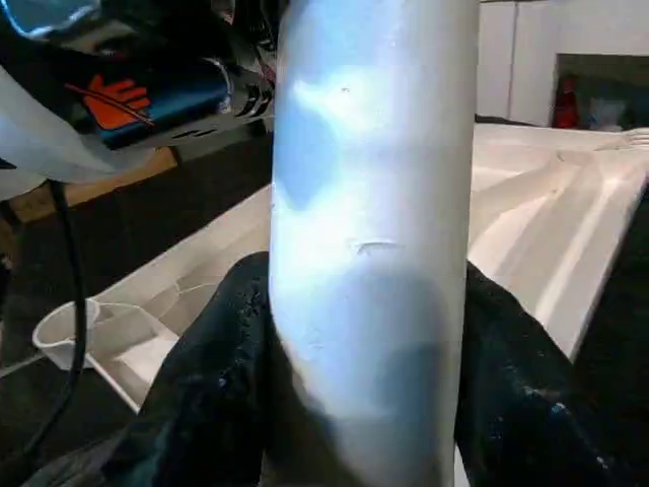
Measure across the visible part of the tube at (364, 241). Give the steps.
Physical span ~ 4.0 cm
Endpoints: (270, 238), (466, 245)
Span in the image = sqrt((466 - 270)**2 + (245 - 238)**2) = 196 px
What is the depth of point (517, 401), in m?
0.064
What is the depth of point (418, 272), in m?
0.074
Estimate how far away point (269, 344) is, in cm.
8.2
